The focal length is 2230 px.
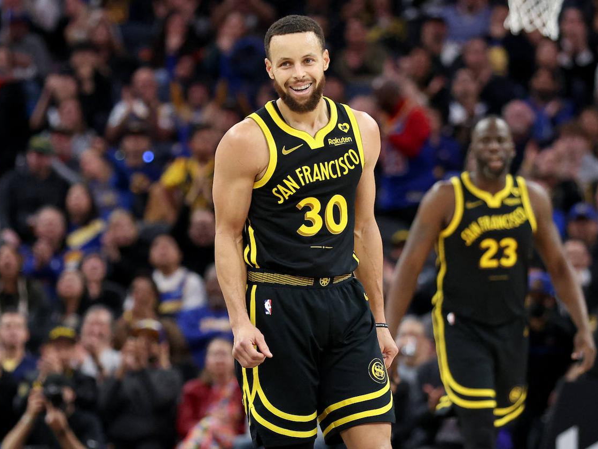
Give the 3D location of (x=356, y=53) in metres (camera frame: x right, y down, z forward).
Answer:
(0.75, -2.24, 29.23)

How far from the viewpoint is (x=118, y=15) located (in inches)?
1345

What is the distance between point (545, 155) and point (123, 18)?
1172 cm

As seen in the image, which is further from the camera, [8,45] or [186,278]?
[8,45]

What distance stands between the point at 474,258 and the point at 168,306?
9.21 metres

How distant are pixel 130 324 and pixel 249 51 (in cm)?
847

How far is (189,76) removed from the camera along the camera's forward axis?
30613 millimetres

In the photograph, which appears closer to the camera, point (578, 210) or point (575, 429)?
point (575, 429)

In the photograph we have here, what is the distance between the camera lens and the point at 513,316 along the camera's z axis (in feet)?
48.6

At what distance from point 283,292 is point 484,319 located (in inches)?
175

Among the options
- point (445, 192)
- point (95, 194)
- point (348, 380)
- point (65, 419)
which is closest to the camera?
point (348, 380)

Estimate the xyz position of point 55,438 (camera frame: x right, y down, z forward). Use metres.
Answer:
(-2.08, 1.83, 19.04)

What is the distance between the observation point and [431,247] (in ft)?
49.1

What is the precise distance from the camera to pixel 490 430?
14388 millimetres

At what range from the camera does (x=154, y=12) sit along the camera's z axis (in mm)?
34130

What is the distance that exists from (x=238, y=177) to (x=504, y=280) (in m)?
4.82

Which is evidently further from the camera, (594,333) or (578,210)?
(578,210)

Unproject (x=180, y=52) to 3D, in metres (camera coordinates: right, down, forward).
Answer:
(-1.66, -2.42, 31.38)

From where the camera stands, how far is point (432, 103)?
2803 cm

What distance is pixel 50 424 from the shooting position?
61.8 ft

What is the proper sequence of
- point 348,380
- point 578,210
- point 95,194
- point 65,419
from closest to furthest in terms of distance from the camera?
point 348,380 → point 65,419 → point 578,210 → point 95,194

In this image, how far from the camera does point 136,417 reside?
20.1m

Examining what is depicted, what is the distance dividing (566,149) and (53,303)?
5893 millimetres
